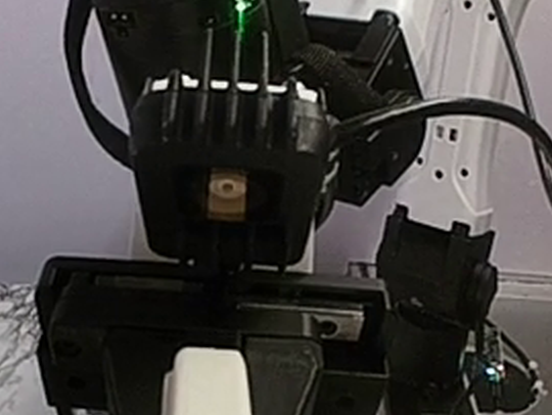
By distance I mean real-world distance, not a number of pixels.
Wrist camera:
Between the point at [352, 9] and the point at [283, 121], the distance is 213 millimetres.
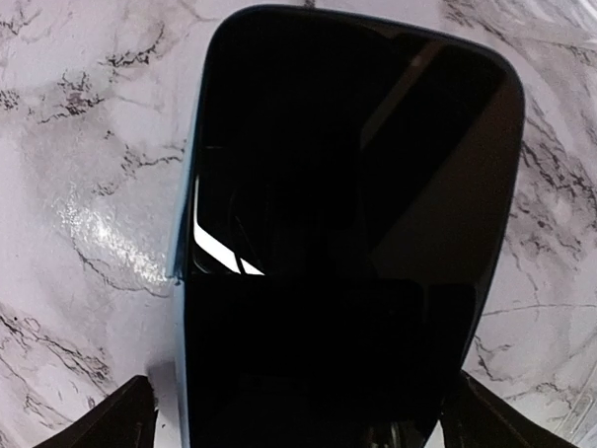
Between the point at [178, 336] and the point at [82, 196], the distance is 49 millimetres.
